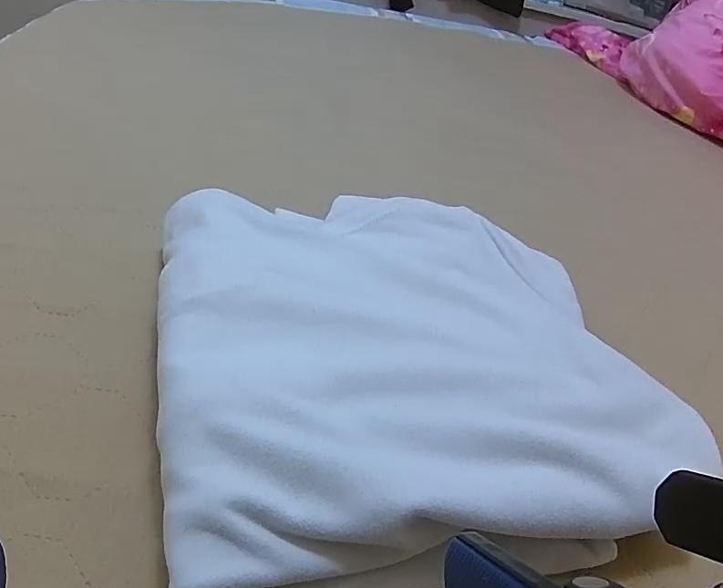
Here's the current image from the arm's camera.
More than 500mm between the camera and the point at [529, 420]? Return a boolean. false
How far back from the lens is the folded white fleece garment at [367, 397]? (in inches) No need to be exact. 15in
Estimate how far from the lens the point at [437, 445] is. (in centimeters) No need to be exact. 35cm
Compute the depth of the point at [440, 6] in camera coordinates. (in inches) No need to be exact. 86in
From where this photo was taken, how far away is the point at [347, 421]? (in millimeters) 356mm
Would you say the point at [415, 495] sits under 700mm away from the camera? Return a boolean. true
